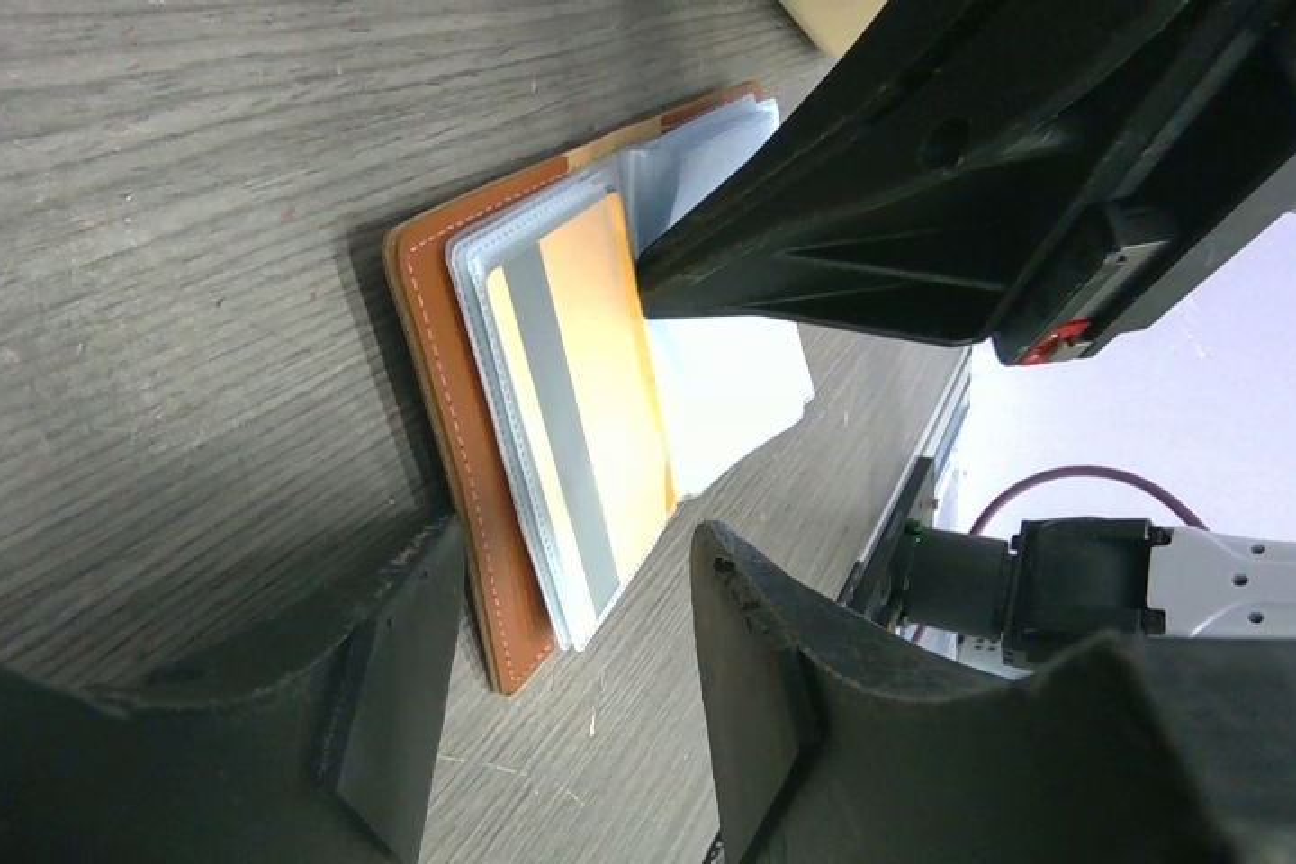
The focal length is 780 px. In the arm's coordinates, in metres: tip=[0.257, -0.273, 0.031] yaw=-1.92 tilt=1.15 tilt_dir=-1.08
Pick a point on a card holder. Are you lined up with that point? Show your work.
Card holder: pixel (440, 414)
Going straight down, the gripper lands at: (531, 523)
Gap right in the picture ≈ -0.020 m
Gap up in the picture ≈ 0.023 m
Picture right, in the arm's axes = (cos(yaw), sin(yaw)) = (cos(-1.92), sin(-1.92)) = (-0.342, -0.940)
Picture up, in the arm's axes = (-sin(yaw), cos(yaw)) = (0.940, -0.342)
Move = gap right × picture right + gap up × picture up = -0.020 × (-0.342, -0.940) + 0.023 × (0.940, -0.342) = (0.028, 0.011) m
Goal = tip + move = (0.257, -0.273) + (0.028, 0.011) = (0.285, -0.262) m
Length of the move = √(0.028² + 0.011²) = 0.030 m
Lined up (within 0.02 m)? 0.030 ≥ 0.02, so no
